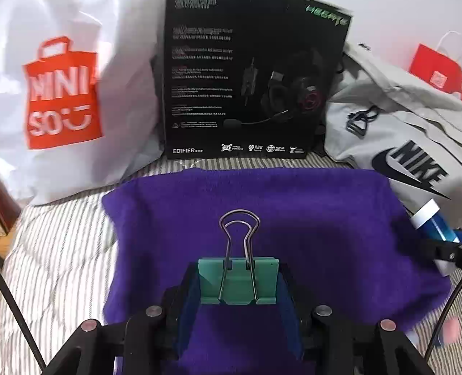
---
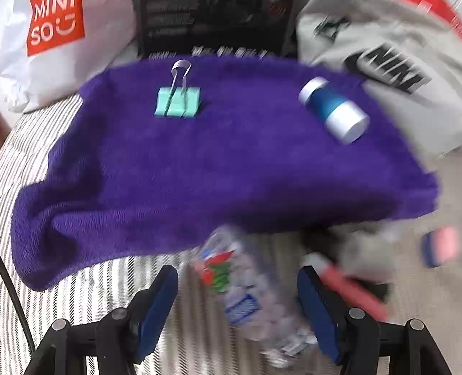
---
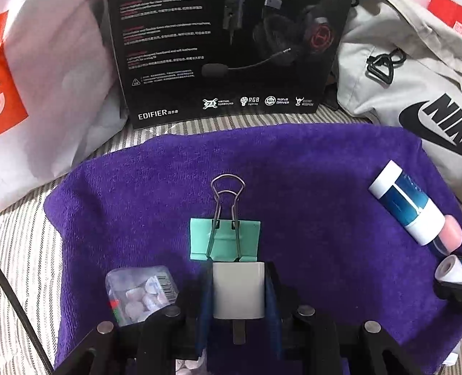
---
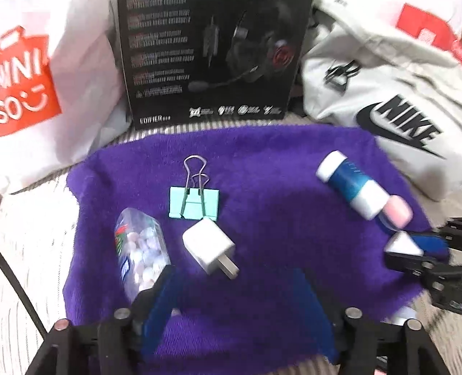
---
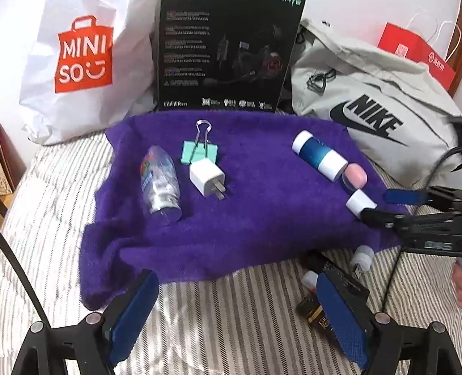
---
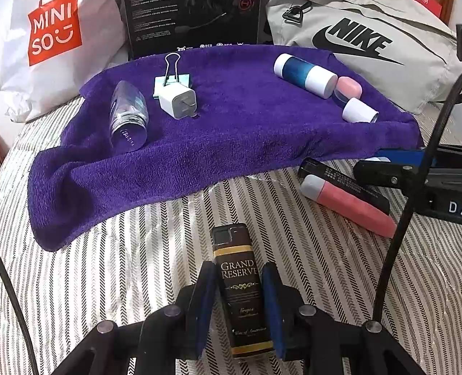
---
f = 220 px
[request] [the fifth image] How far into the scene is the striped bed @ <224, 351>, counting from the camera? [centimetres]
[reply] 14 centimeters.
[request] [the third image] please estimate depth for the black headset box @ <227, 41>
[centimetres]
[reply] 16 centimeters.
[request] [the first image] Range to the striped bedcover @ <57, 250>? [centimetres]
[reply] 18 centimeters.
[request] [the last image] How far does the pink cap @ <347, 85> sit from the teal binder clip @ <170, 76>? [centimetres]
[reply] 20 centimeters.
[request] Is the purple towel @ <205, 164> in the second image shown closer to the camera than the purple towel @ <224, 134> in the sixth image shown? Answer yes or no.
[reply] No.
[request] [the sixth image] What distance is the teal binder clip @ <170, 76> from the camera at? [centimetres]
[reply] 23 centimeters.
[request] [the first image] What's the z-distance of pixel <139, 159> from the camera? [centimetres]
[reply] 26 centimeters.
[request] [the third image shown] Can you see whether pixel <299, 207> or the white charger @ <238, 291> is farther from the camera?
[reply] Pixel <299, 207>.
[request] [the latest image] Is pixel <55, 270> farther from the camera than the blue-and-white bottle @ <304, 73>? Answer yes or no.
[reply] No.
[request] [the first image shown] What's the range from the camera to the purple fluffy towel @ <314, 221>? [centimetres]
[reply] 24 centimeters.
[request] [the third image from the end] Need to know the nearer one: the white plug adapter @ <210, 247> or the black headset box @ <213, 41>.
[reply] The white plug adapter.
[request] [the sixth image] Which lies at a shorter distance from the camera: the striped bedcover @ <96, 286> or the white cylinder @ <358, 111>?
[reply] The striped bedcover.
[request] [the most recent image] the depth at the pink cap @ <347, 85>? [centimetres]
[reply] 21 centimeters.
